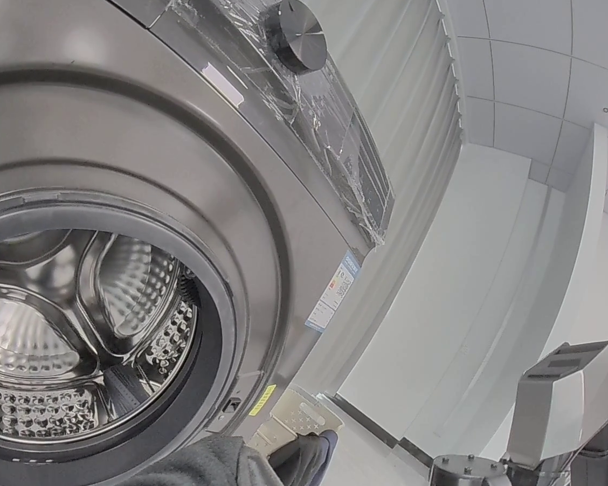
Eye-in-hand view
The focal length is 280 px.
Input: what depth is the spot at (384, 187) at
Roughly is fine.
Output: roughly 0.39 m
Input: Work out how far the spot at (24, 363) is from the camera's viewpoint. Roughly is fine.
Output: roughly 0.28 m
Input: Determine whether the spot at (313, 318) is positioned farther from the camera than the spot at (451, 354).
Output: no
